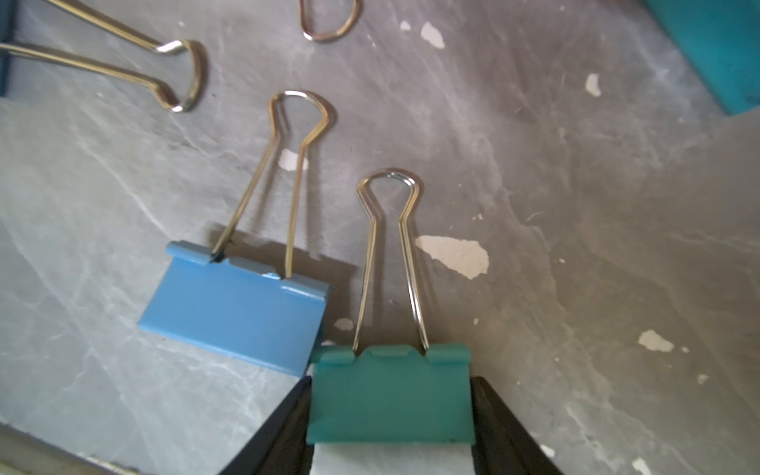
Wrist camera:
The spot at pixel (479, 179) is 0.0 centimetres above the work surface.
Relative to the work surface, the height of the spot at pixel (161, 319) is 1.7 centimetres.
